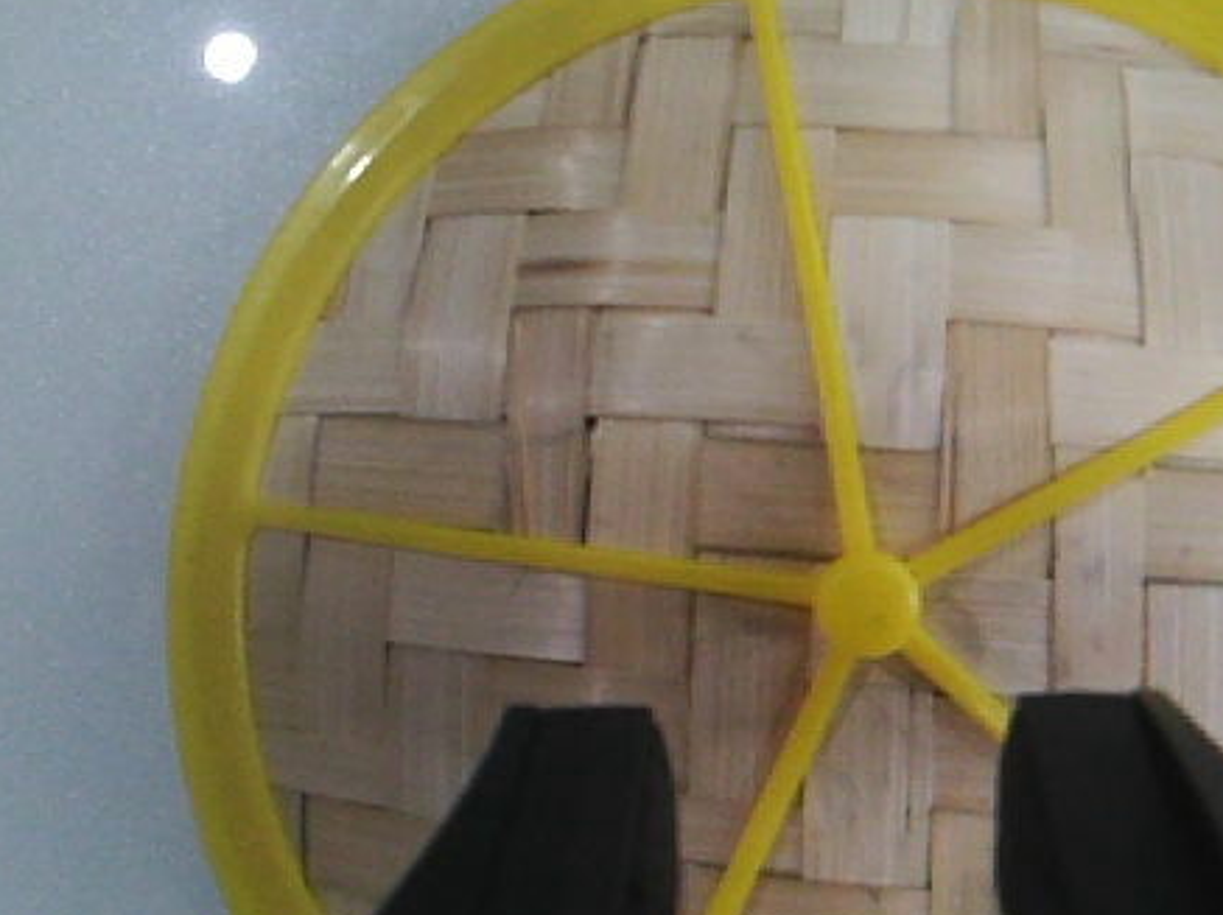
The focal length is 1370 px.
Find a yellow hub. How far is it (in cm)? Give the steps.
Pixel: (866, 600)
Edges: (815, 605), (919, 605)
Size in the image = 919 - 815 = 104 px
Actual size: about 1.4 cm
Depth = focal length * actual size / size in the image = 1370 * 1.4 / 104 = 18.4 cm
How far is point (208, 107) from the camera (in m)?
0.24
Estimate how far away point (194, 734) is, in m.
0.21
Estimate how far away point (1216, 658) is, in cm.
19.2
